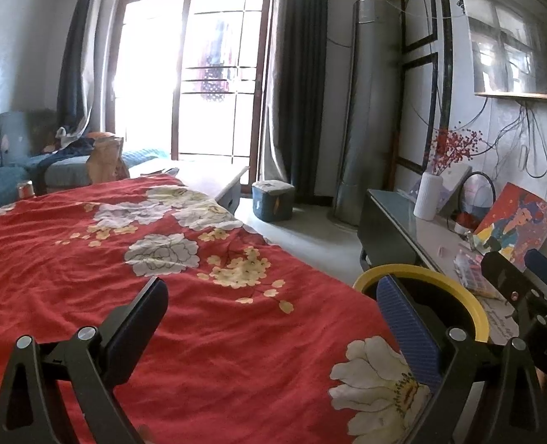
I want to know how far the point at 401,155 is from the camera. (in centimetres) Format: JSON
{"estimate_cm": 175.4}
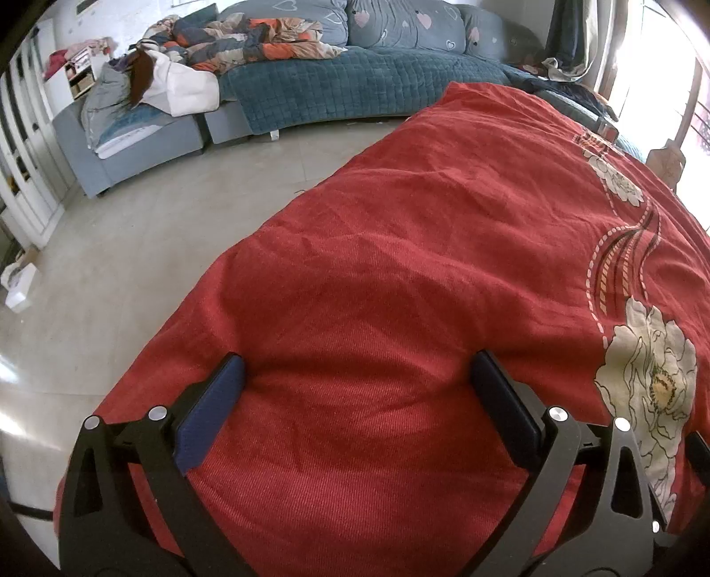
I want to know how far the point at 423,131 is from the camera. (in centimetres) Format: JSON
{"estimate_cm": 16.1}
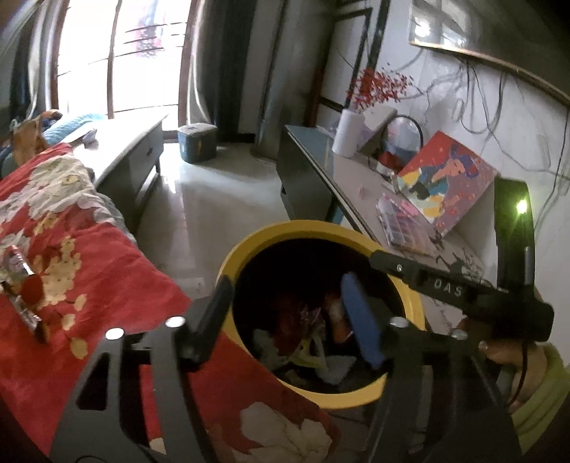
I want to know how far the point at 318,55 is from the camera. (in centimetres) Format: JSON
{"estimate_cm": 127.9}
